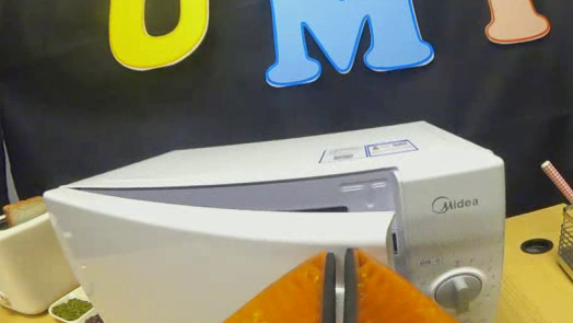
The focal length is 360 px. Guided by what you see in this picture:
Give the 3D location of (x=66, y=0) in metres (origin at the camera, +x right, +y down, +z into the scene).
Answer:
(-0.645, -0.470, 0.769)

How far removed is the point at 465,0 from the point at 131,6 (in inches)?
29.87

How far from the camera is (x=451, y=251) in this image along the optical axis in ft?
0.77

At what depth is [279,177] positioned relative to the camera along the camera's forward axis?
0.28m

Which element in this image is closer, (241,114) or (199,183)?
(199,183)

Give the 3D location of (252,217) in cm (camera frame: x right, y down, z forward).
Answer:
(-1.9, 3.4, 18.8)

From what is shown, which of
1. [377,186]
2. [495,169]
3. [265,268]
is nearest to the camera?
[265,268]

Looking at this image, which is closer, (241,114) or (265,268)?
(265,268)

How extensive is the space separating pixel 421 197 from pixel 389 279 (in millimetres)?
123

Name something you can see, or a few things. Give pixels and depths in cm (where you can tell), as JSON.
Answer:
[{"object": "cream toaster", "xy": [15, 261]}, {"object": "white microwave", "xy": [436, 187], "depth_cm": 22.6}, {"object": "tabletop", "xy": [536, 245], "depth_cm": 46.1}]

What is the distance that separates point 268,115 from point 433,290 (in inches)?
21.13

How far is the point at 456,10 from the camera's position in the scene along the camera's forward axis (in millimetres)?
582

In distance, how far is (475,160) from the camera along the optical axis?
8.69 inches

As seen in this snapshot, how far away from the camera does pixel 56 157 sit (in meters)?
0.85

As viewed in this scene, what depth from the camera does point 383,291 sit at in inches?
4.48

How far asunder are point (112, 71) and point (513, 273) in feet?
3.03

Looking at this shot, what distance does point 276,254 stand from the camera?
0.17m

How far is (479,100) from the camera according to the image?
1.996ft
